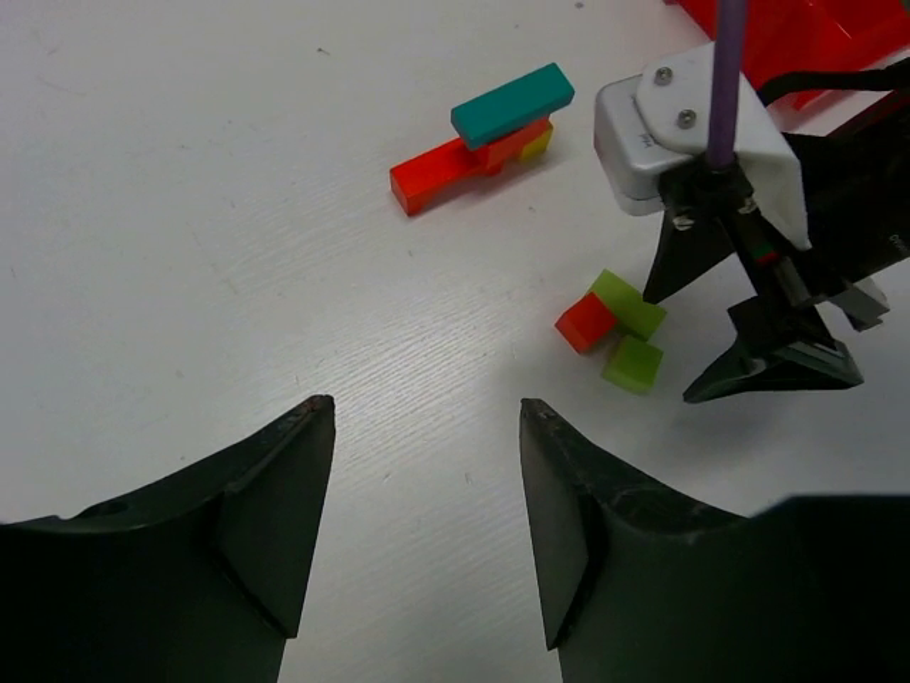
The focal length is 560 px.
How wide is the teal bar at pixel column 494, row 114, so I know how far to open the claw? roughly 0.028 m
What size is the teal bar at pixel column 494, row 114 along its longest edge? roughly 0.077 m
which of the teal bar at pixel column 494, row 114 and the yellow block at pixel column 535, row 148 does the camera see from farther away the yellow block
